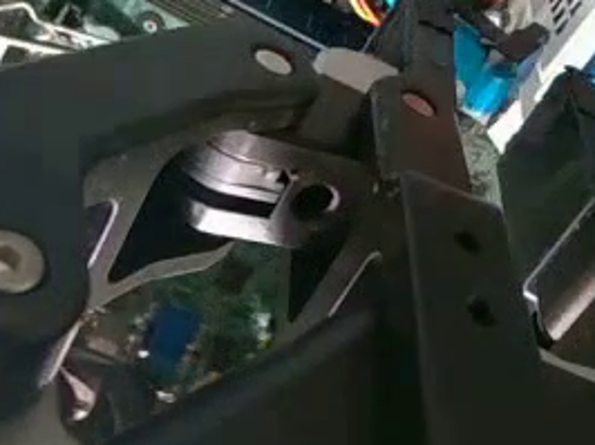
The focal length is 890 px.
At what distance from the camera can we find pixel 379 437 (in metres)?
0.07

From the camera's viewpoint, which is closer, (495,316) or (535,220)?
(495,316)

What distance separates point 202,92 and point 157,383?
369 mm

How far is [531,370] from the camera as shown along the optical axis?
0.08m

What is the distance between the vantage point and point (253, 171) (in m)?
0.11

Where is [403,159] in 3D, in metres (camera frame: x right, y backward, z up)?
(0.013, -0.105, 0.007)

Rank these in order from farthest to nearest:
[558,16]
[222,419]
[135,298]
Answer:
1. [135,298]
2. [558,16]
3. [222,419]

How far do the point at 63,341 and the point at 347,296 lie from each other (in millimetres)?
37

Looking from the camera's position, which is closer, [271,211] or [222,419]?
[222,419]

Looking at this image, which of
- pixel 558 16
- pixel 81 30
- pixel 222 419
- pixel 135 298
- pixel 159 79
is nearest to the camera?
pixel 222 419

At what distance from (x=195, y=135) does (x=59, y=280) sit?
0.03 metres

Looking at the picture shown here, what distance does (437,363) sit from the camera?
0.07 metres

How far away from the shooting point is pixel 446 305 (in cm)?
8.0

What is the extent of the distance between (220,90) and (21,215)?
3.1cm

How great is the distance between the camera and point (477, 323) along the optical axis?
8.0 centimetres

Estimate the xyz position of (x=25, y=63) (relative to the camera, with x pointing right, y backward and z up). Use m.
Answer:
(-0.027, -0.092, 0.016)

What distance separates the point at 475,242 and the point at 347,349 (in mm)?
18

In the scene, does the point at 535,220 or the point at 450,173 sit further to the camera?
the point at 535,220

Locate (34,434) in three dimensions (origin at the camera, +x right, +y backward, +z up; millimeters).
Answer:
(-20, -73, -16)

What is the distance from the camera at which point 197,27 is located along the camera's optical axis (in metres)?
0.11

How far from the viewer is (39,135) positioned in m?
0.09

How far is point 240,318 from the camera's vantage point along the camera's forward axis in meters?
0.46
